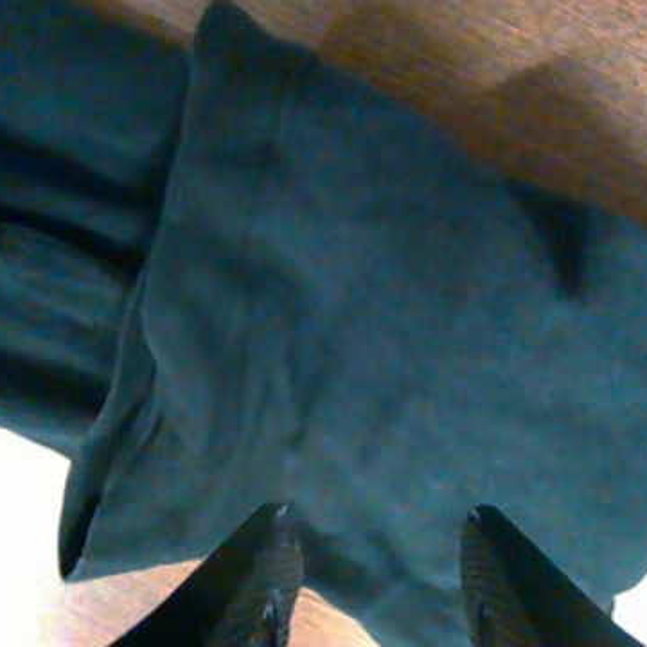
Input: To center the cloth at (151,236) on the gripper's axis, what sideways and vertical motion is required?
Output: 6.5 cm to the left, then 2.4 cm up
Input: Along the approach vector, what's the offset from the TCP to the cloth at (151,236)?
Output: 9.1 cm
